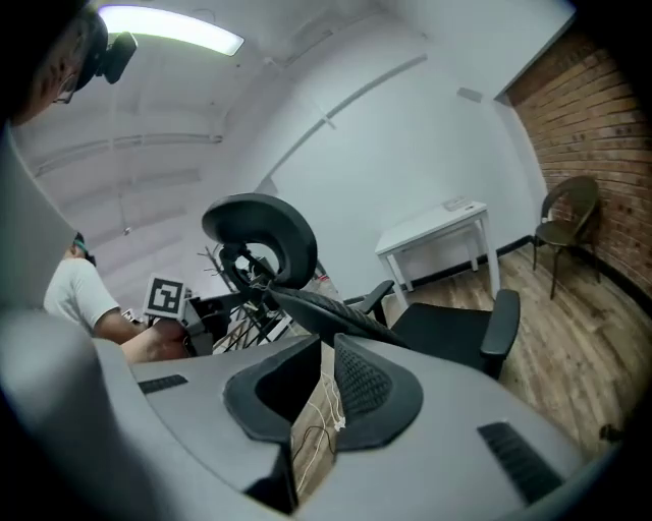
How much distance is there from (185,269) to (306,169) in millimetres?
4880

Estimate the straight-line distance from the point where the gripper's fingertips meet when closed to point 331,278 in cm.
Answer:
202.9

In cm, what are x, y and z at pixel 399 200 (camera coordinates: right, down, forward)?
(70.0, -57.0, 138.9)

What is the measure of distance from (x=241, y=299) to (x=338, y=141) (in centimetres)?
173.2

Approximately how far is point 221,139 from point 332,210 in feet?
7.71

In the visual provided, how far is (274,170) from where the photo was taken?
1.82 m

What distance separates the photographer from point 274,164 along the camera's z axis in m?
1.74

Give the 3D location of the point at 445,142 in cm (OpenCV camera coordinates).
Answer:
(104.9, -104.1, 98.4)

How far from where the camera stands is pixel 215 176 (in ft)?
7.50

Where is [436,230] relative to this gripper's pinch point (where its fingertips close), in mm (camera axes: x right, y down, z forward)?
(683, -230, 738)

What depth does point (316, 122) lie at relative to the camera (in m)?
1.34

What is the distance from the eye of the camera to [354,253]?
1835mm

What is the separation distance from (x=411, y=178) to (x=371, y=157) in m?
0.44

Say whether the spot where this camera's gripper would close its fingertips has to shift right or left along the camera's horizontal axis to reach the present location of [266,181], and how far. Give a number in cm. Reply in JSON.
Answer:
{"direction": "left", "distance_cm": 87.7}

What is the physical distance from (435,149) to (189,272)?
6.08 meters

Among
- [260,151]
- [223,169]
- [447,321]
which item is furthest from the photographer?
[223,169]

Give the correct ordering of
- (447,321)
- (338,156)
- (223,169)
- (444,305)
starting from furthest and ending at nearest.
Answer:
(223,169), (338,156), (444,305), (447,321)

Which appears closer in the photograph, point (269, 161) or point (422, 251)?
point (422, 251)

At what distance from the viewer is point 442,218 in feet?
2.96

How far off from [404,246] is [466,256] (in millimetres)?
976

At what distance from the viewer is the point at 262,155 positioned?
176.1 cm

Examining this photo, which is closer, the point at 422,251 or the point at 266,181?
the point at 422,251

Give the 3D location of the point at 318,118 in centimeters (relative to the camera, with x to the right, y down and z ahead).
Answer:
(-11.4, -151.0, 131.4)

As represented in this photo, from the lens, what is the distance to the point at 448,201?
3.530ft

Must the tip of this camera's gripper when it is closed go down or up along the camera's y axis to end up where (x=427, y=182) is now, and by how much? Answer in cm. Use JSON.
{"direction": "up", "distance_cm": 76.4}

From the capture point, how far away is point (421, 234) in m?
0.90

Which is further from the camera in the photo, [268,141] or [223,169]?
[223,169]
